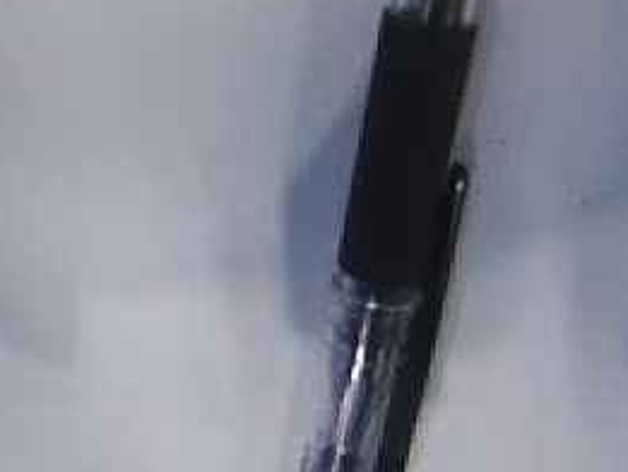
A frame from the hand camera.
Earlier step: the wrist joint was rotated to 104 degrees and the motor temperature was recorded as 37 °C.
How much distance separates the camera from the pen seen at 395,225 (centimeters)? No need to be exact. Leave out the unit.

13

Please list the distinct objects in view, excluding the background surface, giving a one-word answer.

Pen

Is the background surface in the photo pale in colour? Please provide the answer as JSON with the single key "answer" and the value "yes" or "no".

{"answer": "yes"}

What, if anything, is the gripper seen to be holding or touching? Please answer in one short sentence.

No gripper is visible in the photo, so nothing can be seen being held or touched.

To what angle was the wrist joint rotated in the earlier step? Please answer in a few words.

104 degrees

